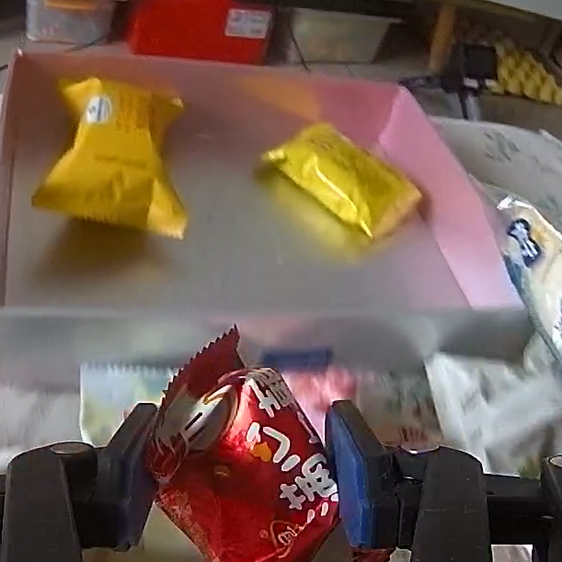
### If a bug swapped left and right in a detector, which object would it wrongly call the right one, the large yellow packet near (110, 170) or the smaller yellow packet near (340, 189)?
the large yellow packet

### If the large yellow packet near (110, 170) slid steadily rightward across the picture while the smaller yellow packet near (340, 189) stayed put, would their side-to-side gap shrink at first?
yes

